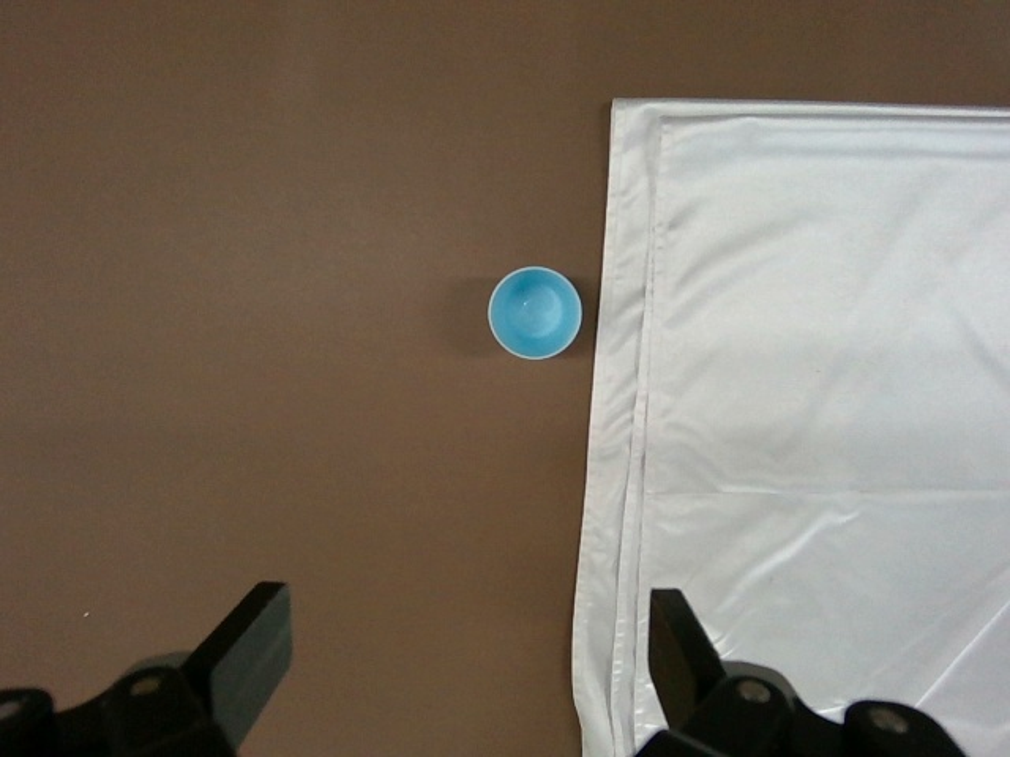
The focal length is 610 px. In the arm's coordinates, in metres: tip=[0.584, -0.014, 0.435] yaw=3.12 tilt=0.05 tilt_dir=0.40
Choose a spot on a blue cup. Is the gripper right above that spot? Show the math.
Blue cup: at (534, 308)
Going straight down, the gripper lands at: (520, 400)
Error right in the image: about 0.014 m
Error up in the image: about 0.089 m
Image right, in the arm's axes = (cos(yaw), sin(yaw)) = (cos(3.12), sin(3.12)) = (-1.000, 0.022)
Image up, in the arm's axes = (-sin(yaw), cos(yaw)) = (-0.022, -1.000)
Move = error right * image right + error up * image up = 0.014 * (-1.000, 0.022) + 0.089 * (-0.022, -1.000) = (-0.016, -0.089) m
Goal = tip + move = (0.584, -0.014) + (-0.016, -0.089) = (0.568, -0.103) m
Distance to move = sqrt((-0.016)^2 + (-0.089)^2) = 0.090 m
Lined up (within 0.02 m)? 0.090 >= 0.02, so no
